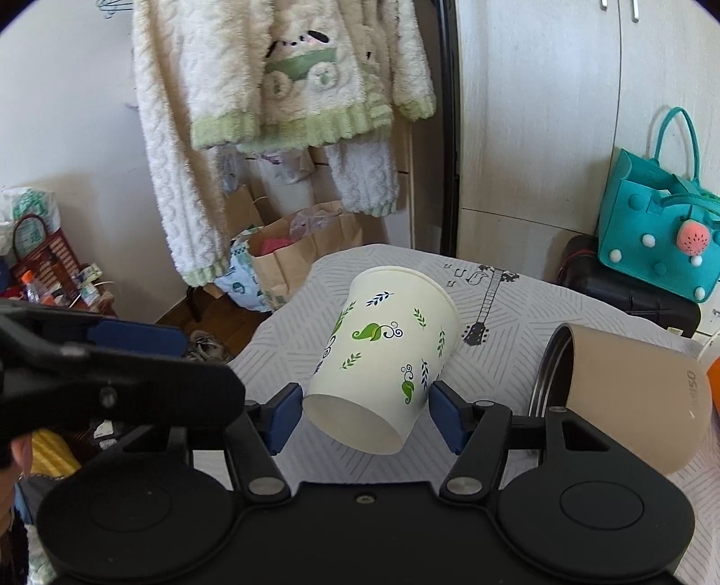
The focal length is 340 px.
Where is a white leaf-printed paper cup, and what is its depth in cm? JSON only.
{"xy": [396, 332], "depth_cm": 14.2}
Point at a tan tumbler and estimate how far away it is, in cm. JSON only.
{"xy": [646, 394], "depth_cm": 11.3}
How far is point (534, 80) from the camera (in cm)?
50.3
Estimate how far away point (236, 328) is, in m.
1.278
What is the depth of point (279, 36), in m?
0.354
